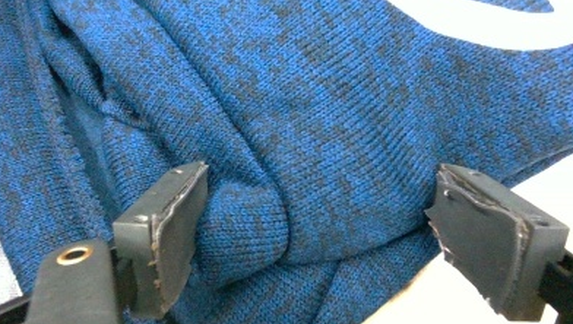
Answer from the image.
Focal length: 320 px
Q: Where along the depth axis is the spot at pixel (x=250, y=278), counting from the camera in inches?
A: 3.3 in.
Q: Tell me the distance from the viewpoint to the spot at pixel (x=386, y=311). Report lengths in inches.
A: 3.9 in.
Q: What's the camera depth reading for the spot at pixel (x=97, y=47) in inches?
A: 3.7 in.
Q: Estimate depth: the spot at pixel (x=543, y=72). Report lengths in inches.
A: 3.8 in.
